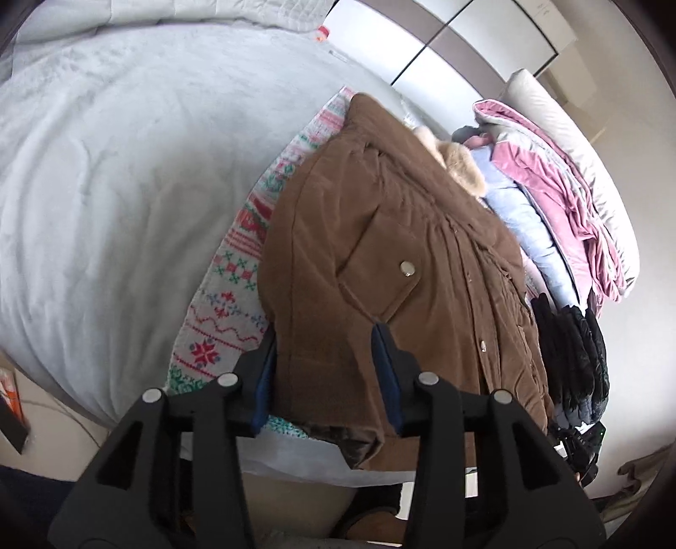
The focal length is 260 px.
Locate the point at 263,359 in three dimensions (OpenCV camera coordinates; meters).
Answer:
(-0.024, 0.033, 0.090)

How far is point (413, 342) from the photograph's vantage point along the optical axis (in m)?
0.196

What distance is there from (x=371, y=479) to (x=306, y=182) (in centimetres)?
24.5

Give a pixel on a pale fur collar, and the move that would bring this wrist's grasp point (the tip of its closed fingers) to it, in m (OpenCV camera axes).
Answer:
(459, 163), offset (0.344, -0.315, 0.460)

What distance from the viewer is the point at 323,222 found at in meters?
0.182

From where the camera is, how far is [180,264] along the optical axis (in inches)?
5.27

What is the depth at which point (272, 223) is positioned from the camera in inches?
6.40

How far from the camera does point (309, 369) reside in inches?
4.33

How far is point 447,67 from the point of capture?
5.055 ft

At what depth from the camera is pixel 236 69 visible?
11.87 inches

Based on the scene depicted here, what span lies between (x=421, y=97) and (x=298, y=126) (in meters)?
2.184

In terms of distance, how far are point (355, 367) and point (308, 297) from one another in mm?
42

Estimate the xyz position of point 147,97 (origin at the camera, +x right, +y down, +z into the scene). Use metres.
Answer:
(-0.180, -0.170, 0.167)

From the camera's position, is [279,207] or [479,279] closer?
[279,207]

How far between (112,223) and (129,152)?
6.7 centimetres

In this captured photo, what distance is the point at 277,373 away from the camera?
0.103 metres

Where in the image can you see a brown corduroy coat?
[393, 270]

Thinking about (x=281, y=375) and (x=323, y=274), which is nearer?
(x=281, y=375)
